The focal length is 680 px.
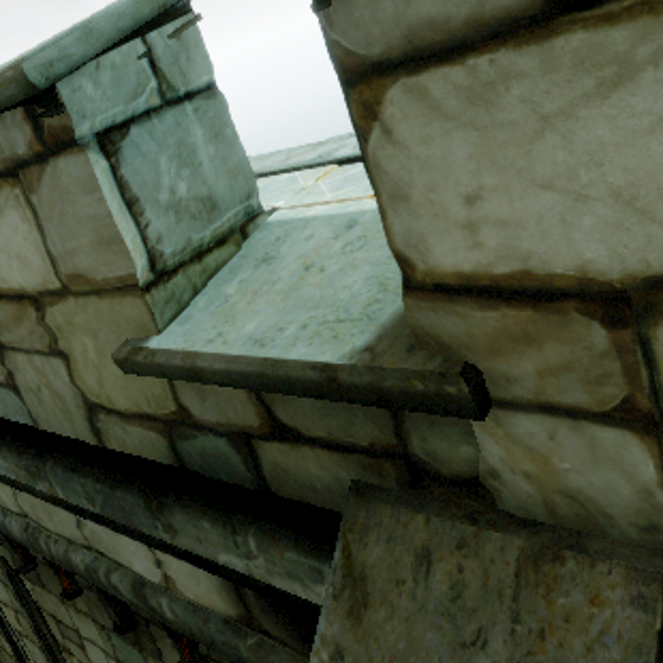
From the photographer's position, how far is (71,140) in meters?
1.60

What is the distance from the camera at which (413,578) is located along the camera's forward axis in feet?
4.71

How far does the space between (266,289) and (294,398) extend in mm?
327

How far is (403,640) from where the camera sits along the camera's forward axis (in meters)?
1.40

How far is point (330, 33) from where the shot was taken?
107 centimetres

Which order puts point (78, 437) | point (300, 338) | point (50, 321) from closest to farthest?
1. point (300, 338)
2. point (50, 321)
3. point (78, 437)

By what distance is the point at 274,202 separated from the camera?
4.84m

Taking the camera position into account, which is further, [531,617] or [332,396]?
[332,396]

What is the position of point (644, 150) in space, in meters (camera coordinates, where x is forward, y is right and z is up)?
(0.93, 0.39, 0.24)

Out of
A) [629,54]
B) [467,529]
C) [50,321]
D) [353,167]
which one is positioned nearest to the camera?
[629,54]

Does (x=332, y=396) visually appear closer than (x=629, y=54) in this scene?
No

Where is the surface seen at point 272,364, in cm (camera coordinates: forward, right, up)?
(151, -14, -7)

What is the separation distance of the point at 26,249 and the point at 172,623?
5.05ft

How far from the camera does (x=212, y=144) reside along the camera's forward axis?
1.94 meters

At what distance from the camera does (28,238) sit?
6.29ft

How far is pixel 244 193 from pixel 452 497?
1.05 meters

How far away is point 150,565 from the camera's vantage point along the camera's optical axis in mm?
2607

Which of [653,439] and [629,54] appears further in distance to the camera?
[653,439]

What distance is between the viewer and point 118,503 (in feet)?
6.96

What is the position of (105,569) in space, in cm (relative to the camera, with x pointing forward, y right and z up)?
(288, -95, -97)

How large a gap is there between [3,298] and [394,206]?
1.63 m

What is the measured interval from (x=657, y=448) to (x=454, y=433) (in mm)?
335

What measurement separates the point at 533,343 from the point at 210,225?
107 cm
